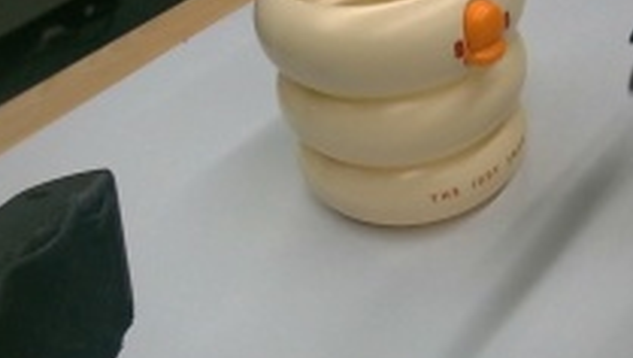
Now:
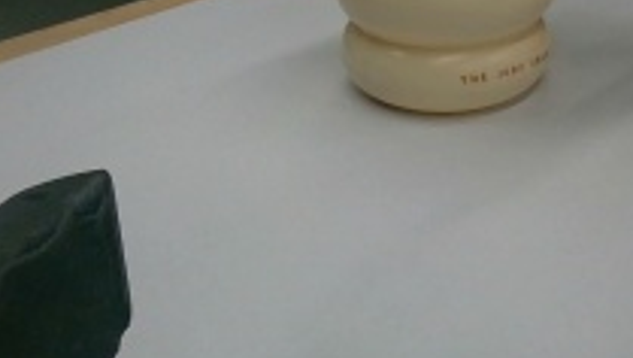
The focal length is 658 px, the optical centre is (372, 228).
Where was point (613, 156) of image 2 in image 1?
[605, 267]
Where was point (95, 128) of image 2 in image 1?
hidden
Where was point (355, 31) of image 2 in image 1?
[309, 150]
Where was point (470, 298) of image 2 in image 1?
out of view
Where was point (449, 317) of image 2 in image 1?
out of view
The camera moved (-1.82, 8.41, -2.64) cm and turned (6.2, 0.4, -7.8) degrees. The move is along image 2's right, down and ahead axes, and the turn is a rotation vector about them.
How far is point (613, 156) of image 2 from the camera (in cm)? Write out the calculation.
In image 1: (605, 267)
Lens distortion: small
Without the rotation = (605, 267) rotated by (-6.2, -0.4, 7.8) degrees = (591, 370)
Shift in y = 370 - 156 = 214 px
Pixels from centre = 370 - 228 = 142 px
Depth = (focal length * move down - pixels from centre * move ahead) / shift = (658 * 8.41 - 142 * (-2.64)) / 214 = (5533.78 - (-374.88)) / 214 = 5908.66 / 214 = 27.6 cm
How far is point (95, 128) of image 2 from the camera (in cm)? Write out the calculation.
In image 1: hidden, so can't triangulate
Depth by eye ≈ 31.9 cm
